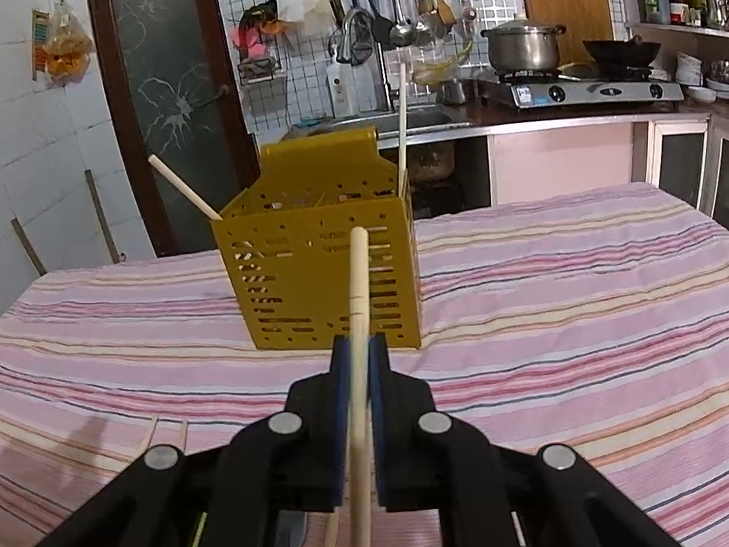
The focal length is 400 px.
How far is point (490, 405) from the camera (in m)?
0.245
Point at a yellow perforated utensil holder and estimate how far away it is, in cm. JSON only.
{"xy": [284, 233], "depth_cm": 29.4}
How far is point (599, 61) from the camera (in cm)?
117.1
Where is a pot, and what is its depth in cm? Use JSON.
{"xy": [520, 44], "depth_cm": 106.8}
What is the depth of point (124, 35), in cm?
138.0
